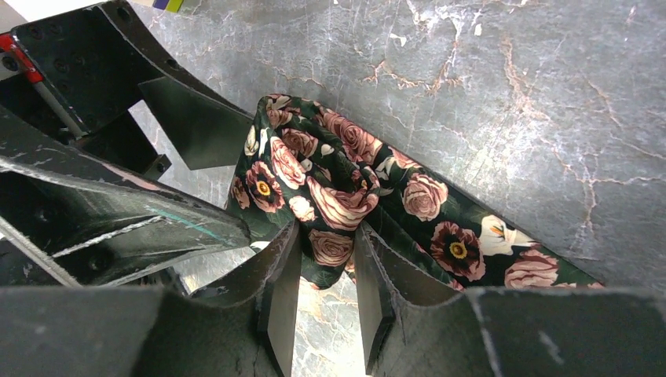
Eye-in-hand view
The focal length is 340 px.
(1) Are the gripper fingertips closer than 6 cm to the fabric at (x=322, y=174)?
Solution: Yes.
